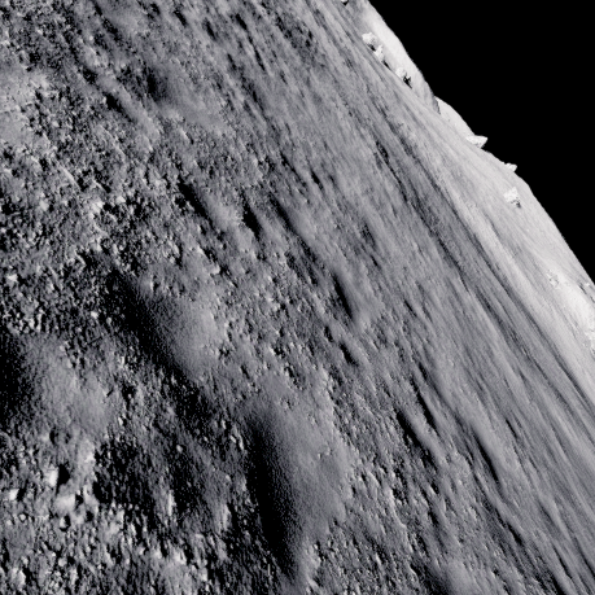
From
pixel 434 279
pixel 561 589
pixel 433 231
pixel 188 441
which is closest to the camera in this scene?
pixel 188 441

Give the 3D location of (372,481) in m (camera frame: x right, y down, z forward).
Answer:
(0.82, 1.99, 4.29)

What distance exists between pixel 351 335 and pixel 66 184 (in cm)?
397

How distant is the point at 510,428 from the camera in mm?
9681

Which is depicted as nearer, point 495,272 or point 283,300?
point 283,300

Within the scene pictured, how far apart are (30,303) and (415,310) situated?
317 inches

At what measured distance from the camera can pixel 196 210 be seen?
16.6ft

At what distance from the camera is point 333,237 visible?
26.9 ft

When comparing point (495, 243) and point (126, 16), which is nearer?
point (126, 16)

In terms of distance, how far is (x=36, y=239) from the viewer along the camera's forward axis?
316 centimetres

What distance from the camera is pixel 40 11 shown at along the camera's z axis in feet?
17.1

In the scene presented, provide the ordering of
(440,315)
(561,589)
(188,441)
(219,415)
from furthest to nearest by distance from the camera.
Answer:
(440,315)
(561,589)
(219,415)
(188,441)

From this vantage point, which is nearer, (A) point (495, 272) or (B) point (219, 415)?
(B) point (219, 415)

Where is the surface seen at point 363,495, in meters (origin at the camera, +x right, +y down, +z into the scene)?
(0.68, 2.02, 4.04)

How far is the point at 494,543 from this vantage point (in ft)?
17.9

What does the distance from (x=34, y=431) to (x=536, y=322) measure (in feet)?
126

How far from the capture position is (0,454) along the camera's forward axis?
210 centimetres

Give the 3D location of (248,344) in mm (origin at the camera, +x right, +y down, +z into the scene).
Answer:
(-478, 482, 4204)

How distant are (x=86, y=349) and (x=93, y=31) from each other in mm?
5029

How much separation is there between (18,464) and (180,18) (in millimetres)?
9509

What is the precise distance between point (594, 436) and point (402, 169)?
18.2 meters

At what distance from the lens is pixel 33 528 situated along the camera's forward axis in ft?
6.52

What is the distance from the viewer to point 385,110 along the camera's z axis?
3850 centimetres
